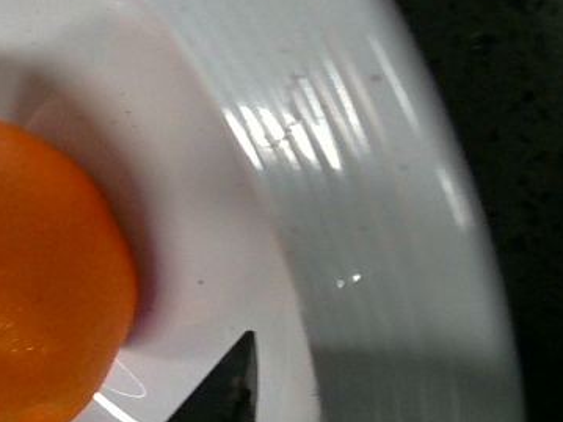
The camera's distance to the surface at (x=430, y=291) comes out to 7.3 cm.
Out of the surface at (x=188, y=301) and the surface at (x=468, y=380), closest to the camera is the surface at (x=468, y=380).
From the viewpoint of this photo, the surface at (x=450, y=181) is 6.8 cm away.
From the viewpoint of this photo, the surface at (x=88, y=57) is 12.4 cm away.
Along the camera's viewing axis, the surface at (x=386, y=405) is 8.3 cm out.
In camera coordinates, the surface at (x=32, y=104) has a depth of 14.1 cm.
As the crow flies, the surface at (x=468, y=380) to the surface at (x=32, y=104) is 11.1 cm.
